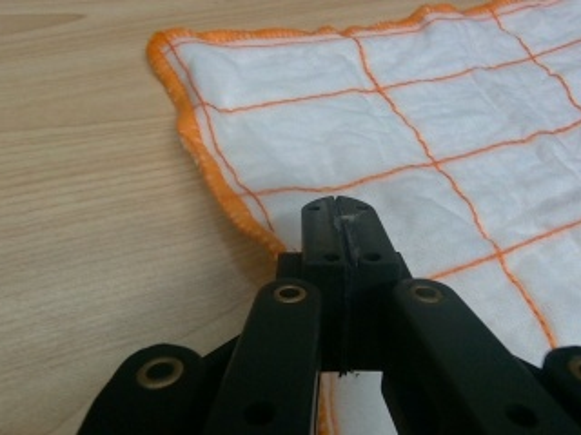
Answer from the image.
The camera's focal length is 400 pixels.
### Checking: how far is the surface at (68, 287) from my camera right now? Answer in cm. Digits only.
12.0

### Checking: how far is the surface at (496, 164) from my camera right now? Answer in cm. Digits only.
16.6

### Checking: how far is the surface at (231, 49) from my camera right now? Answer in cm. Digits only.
17.8

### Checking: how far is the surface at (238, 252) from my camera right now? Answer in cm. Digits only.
13.2

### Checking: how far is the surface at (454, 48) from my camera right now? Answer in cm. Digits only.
20.2

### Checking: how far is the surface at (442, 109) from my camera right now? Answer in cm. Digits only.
17.8

